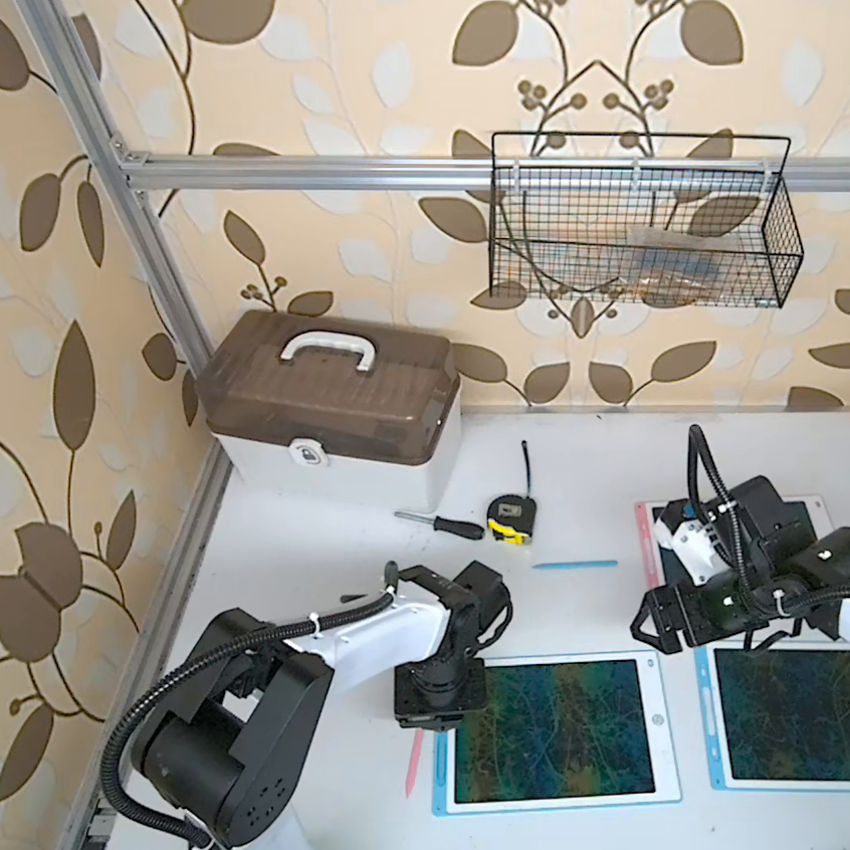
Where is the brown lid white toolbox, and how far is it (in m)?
(365, 413), 0.945 m
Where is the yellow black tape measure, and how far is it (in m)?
(511, 519), 1.054 m
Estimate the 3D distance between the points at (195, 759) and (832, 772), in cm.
70.4
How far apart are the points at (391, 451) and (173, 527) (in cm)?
38.0
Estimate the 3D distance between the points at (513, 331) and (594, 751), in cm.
62.2
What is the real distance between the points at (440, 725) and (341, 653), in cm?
32.2
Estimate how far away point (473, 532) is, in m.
1.06
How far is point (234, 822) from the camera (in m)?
0.46
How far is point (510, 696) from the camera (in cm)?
92.2
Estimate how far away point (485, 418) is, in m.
1.23
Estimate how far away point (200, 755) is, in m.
0.47
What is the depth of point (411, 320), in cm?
113.1
